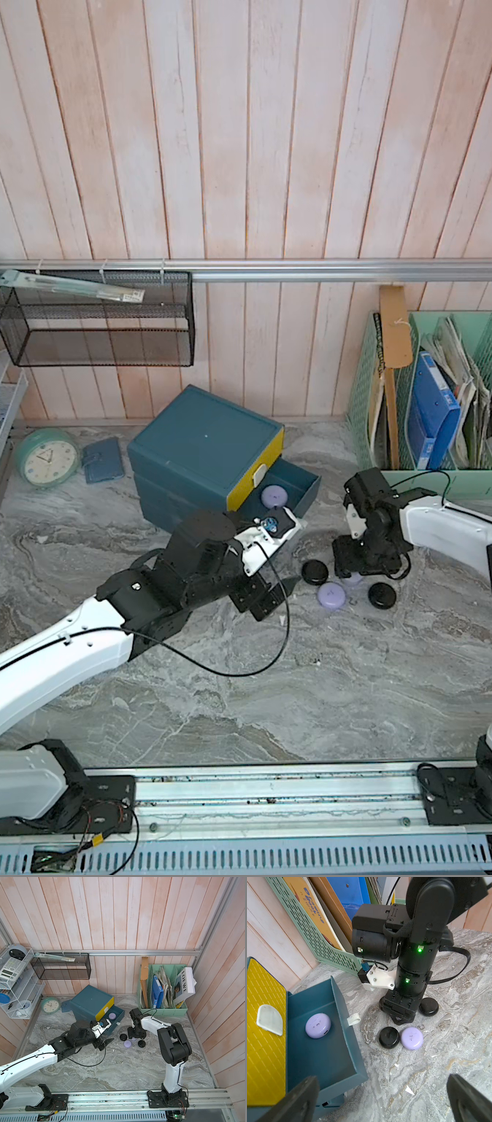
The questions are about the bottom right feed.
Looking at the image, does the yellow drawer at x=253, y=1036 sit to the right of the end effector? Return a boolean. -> false
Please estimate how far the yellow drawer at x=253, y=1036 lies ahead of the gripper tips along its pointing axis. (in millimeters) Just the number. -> 55
